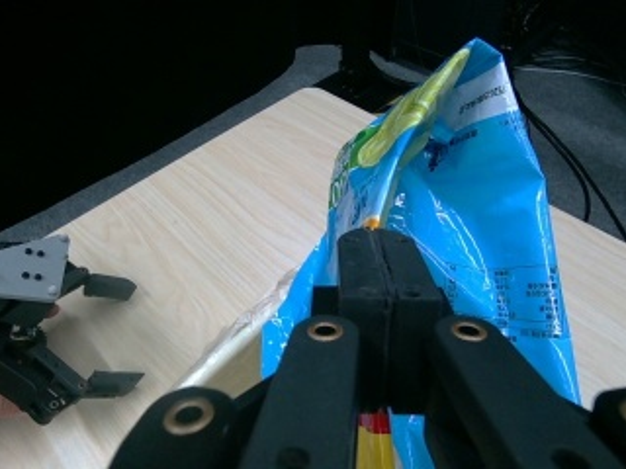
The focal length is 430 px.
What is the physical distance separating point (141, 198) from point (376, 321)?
18.51 inches

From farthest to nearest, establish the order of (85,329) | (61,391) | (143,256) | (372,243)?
(143,256) → (85,329) → (61,391) → (372,243)

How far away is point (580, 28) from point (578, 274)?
1.67 meters

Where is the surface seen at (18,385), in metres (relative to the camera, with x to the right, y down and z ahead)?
(-0.194, 0.100, 0.290)

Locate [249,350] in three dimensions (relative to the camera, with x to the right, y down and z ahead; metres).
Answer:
(-0.033, 0.060, 0.222)

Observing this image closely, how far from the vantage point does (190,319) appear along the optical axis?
1.294ft

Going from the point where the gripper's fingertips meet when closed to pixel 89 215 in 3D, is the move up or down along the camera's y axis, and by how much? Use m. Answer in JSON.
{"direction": "up", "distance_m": 0.027}

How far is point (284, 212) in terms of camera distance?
1.532 ft

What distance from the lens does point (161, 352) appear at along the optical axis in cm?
37.7

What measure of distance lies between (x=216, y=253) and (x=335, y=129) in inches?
9.13

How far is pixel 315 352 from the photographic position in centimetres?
6.5

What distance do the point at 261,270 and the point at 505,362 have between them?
36.9 centimetres

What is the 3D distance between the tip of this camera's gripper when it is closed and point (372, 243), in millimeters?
8

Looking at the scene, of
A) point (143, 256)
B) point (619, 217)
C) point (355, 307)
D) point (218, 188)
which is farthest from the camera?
point (619, 217)

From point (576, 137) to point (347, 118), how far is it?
123.8cm

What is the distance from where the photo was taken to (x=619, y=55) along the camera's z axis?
58.28 inches

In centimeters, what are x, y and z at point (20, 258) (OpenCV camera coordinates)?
(-19.0, 1.6, 28.5)

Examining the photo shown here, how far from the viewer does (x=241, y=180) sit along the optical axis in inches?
19.82

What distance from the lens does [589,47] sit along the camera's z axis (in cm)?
159.2

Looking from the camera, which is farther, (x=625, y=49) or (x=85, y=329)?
(x=625, y=49)

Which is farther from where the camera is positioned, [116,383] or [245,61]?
[245,61]

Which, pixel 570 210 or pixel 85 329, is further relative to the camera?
pixel 570 210

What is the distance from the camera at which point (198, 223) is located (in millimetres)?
465

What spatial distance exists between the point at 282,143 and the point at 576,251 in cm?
35.5

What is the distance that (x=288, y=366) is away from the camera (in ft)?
0.20

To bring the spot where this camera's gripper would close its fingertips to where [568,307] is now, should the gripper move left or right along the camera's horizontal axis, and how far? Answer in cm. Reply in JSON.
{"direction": "right", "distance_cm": 21.8}

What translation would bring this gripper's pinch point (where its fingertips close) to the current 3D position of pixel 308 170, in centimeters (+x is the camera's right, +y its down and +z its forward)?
(-2.0, -8.2, 39.6)
